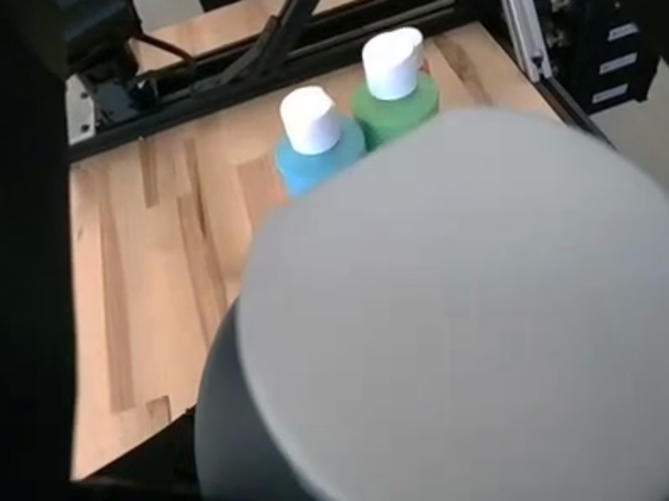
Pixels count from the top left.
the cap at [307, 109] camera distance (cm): 28.9
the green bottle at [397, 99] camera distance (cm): 31.2
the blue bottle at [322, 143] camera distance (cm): 28.3
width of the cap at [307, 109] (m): 0.030
